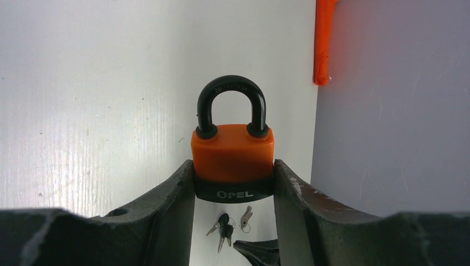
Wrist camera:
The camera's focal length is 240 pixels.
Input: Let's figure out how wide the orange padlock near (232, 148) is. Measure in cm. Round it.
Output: 4 centimeters.
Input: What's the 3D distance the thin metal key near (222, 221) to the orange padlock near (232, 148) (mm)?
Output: 347 millimeters.
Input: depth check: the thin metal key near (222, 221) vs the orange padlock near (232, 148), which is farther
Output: The thin metal key.
